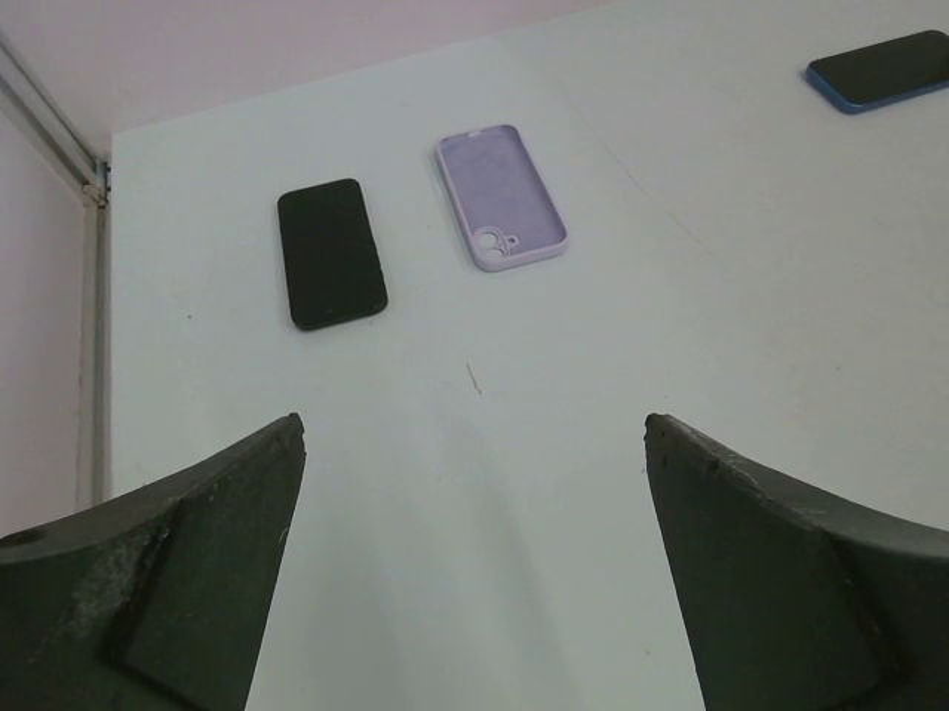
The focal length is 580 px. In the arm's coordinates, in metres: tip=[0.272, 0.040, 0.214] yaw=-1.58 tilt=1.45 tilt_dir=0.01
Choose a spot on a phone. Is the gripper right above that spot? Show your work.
Phone: pixel (329, 252)
Where the gripper would land: (511, 587)
Error right in the image ≈ -0.133 m
Error up in the image ≈ 0.248 m
Image right, in the arm's axes = (cos(yaw), sin(yaw)) = (cos(-1.58), sin(-1.58)) = (-0.009, -1.000)
Image up, in the arm's axes = (-sin(yaw), cos(yaw)) = (1.000, -0.009)
Move = error right * image right + error up * image up = -0.133 * (-0.009, -1.000) + 0.248 * (1.000, -0.009) = (0.249, 0.131) m
Target = tip + move = (0.272, 0.040) + (0.249, 0.131) = (0.521, 0.171) m
Distance to move = sqrt(0.249^2 + 0.131^2) = 0.281 m
Lined up (within 0.02 m)? 0.281 >= 0.02, so no
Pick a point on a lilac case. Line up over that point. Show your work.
Lilac case: pixel (500, 197)
Where the gripper would land: (511, 587)
Error right in the image ≈ 0.001 m
Error up in the image ≈ 0.301 m
Image right, in the arm's axes = (cos(yaw), sin(yaw)) = (cos(-1.58), sin(-1.58)) = (-0.009, -1.000)
Image up, in the arm's axes = (-sin(yaw), cos(yaw)) = (1.000, -0.009)
Move = error right * image right + error up * image up = 0.001 * (-0.009, -1.000) + 0.301 * (1.000, -0.009) = (0.301, -0.004) m
Target = tip + move = (0.272, 0.040) + (0.301, -0.004) = (0.573, 0.036) m
Distance to move = sqrt(0.301^2 + (-0.004)^2) = 0.301 m
Lined up to begin with (within 0.02 m)? 0.301 >= 0.02, so no
